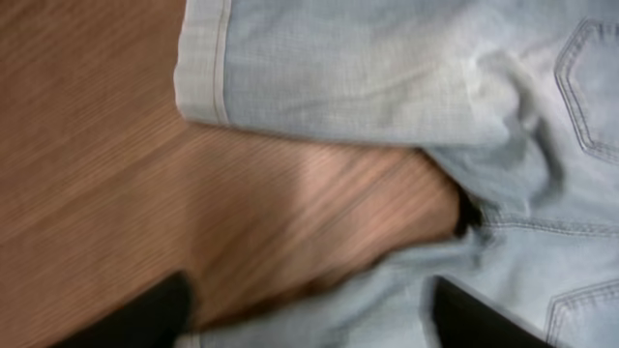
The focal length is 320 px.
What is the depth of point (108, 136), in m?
0.254
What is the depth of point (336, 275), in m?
0.268
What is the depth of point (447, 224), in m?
0.275
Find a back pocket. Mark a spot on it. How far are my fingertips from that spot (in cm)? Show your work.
Where the fingertips would meet: at (307, 286), depth ≈ 9.5 cm
Back pocket: at (587, 62), depth ≈ 28.2 cm
Forward = object depth - fingertip depth = 28.2 - 9.5 = 18.7 cm
Right of the fingertips ≈ 25.2 cm
Down from the fingertips ≈ -13.6 cm
Straight-line distance = √(forward² + right² + down²) = √(18.7² + 25.2² + (-13.6)²) = 34.2 cm
